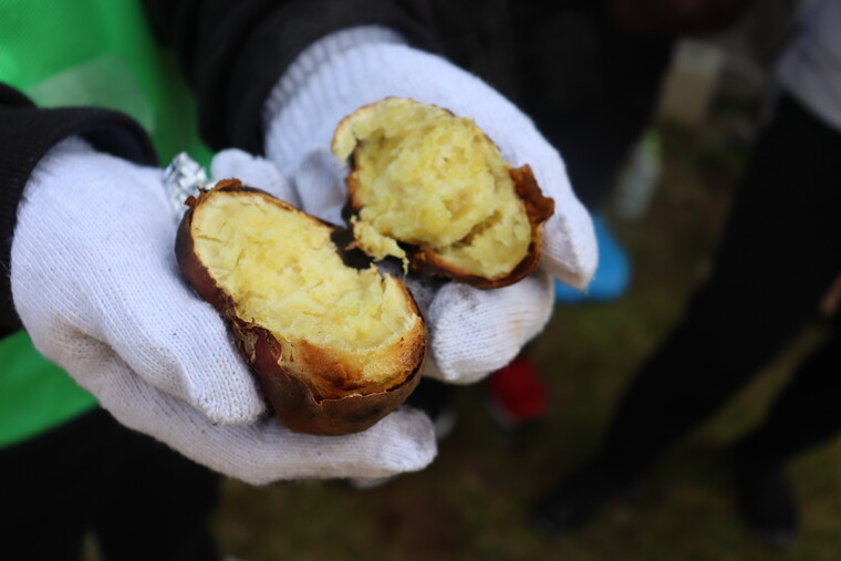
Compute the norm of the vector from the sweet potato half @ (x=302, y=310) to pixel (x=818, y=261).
Straight line: 27.7 centimeters.

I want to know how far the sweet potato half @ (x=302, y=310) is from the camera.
About 35.8 centimeters.

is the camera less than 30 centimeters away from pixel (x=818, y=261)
Nope.

